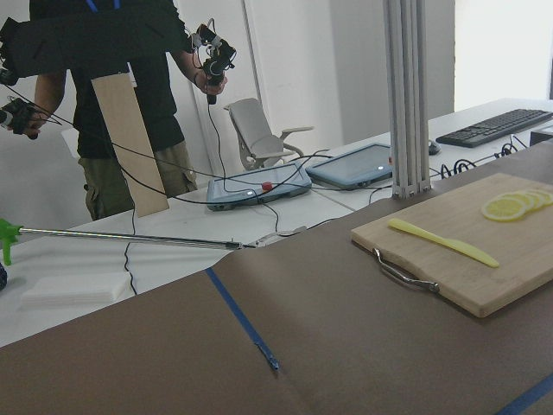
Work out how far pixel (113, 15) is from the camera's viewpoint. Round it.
98 cm
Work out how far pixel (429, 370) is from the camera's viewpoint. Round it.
38 cm
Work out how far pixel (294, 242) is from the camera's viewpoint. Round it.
65 cm
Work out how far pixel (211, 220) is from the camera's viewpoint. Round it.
105 cm
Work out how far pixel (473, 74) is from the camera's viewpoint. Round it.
232 cm
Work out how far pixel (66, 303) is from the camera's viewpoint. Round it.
79 cm
